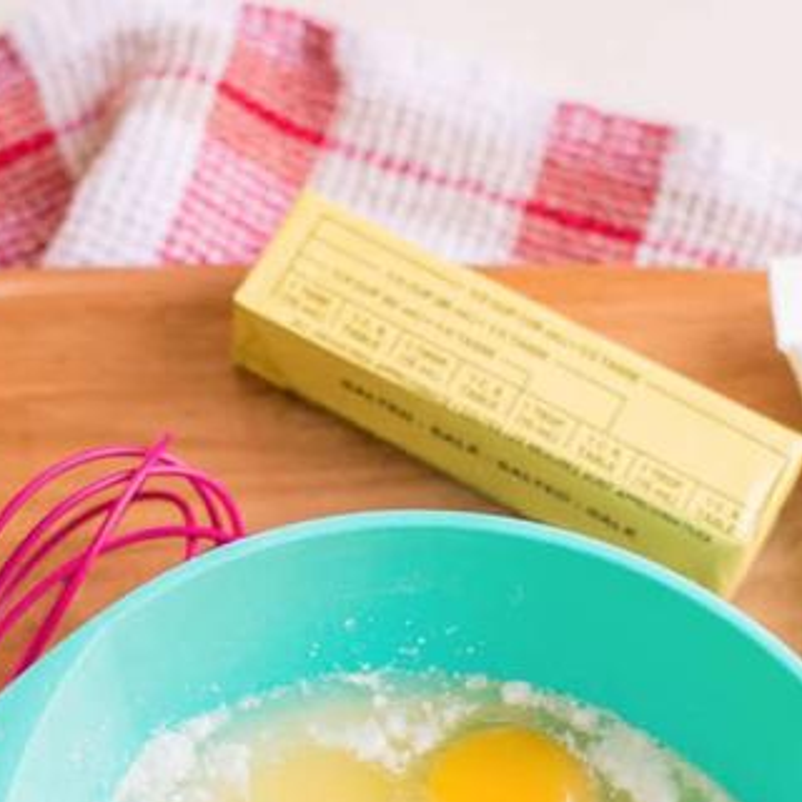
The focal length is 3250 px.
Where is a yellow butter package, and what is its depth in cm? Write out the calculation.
Location: (510, 394)
Endpoints: (249, 274), (770, 520)
Apparent size = √((770 − 249)² + (520 − 274)²) = 576 px
True size ≈ 12.0 cm
Depth = focal length × true size ÷ apparent size = 3250 × 12.0 ÷ 576 = 67.7 cm
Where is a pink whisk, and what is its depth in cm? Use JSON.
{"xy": [41, 585], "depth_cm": 67.9}
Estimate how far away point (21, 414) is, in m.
0.705
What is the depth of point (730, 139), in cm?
77.7
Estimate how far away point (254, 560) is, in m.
0.627
